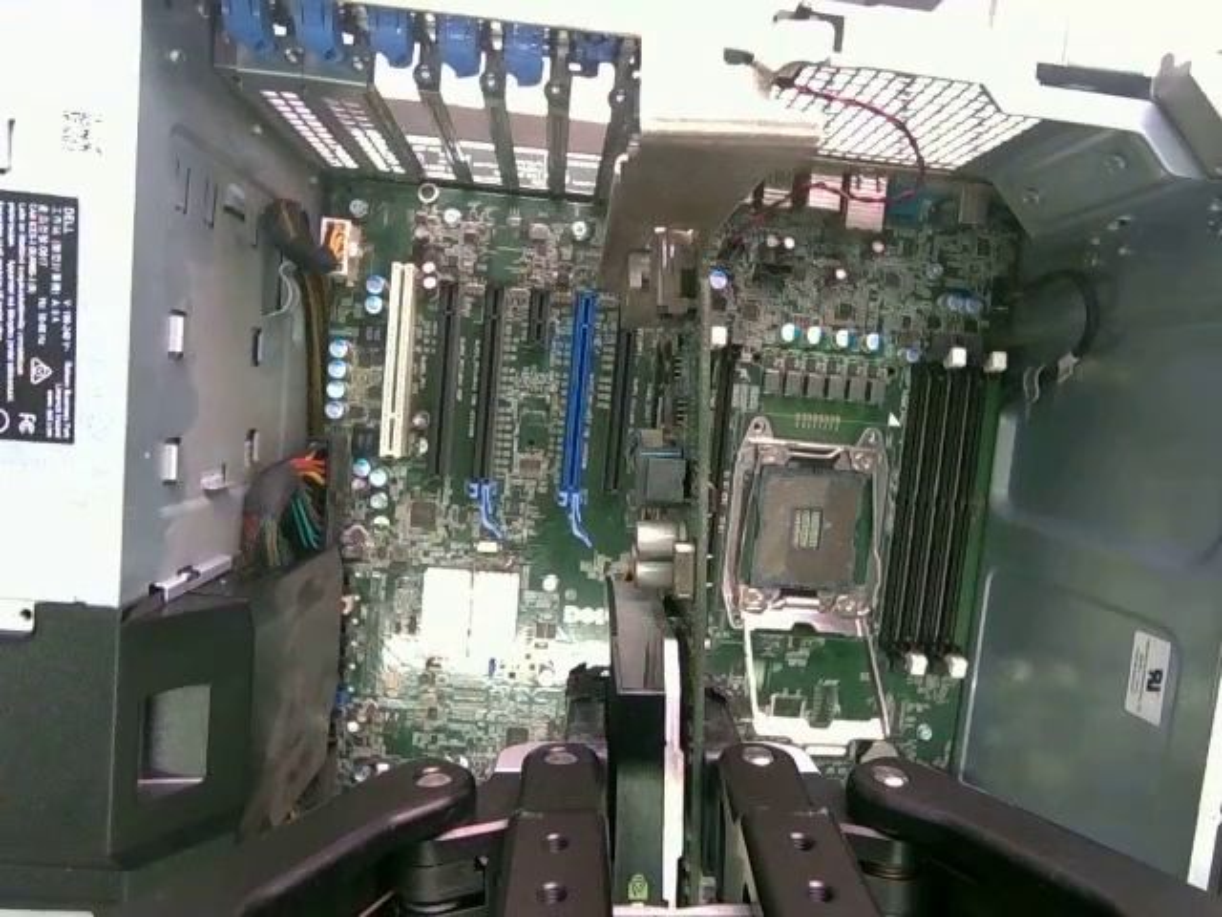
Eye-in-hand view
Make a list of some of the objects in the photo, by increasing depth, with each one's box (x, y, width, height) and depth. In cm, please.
silver metal bracket: [153, 556, 80, 46], 25.0 cm
silver metal bracket: [722, 416, 168, 341], 36.0 cm
green computer motherboard: [328, 183, 690, 598], 36.1 cm

